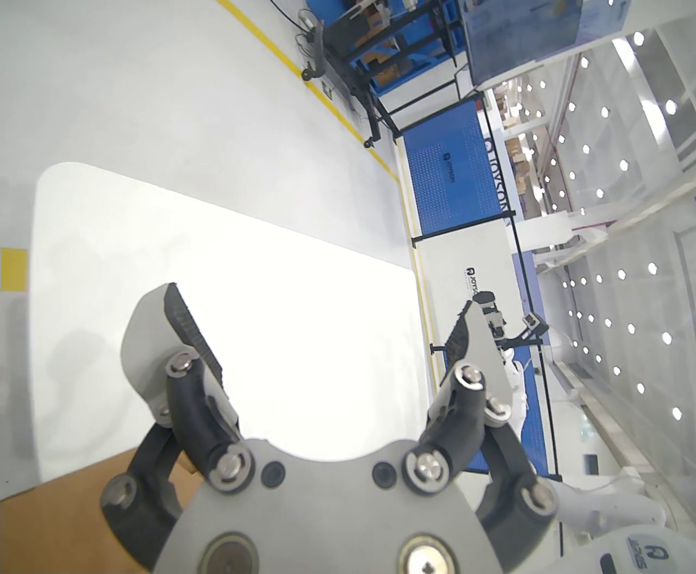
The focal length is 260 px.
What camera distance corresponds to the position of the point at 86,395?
18.1 cm

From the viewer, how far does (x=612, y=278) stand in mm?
4373

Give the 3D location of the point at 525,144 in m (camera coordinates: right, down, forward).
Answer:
(3.464, -2.648, 4.457)

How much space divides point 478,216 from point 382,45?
2.029 metres

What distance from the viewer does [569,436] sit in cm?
443.9

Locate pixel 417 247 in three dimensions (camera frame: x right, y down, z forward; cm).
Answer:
(114.9, -60.6, 352.6)

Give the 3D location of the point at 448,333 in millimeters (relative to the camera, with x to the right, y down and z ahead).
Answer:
(1478, 531, 3289)

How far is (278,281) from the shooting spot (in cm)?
36.6

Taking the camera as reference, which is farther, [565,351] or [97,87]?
[565,351]

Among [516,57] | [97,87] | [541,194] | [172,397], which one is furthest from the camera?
[541,194]

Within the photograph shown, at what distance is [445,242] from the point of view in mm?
3314

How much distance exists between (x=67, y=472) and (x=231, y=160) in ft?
4.020

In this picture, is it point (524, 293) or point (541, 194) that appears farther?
point (541, 194)

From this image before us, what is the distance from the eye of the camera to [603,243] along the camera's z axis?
440.4 centimetres

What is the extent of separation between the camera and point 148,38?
867 mm

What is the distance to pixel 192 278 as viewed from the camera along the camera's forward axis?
26.2 centimetres

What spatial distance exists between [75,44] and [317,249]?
1.029 metres

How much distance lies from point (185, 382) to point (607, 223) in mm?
6011

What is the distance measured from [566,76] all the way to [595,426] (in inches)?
225.34

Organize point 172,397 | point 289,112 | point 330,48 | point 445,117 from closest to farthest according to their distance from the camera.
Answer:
1. point 172,397
2. point 289,112
3. point 330,48
4. point 445,117

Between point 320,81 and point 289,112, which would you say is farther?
point 320,81

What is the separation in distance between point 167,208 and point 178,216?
0.47 inches

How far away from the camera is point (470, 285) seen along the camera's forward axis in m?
3.125
